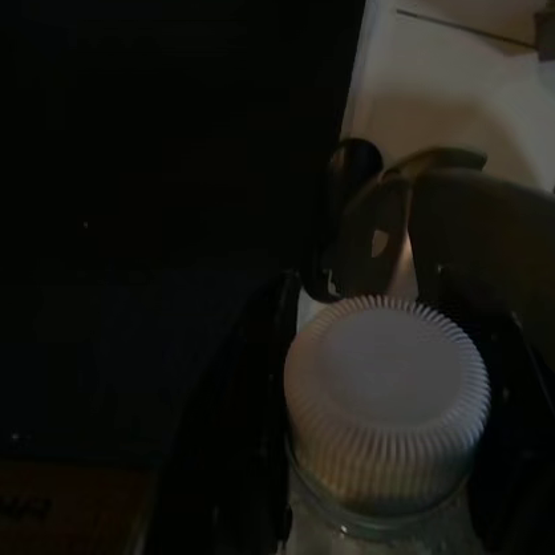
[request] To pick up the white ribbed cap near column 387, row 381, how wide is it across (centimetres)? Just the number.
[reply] 2.7
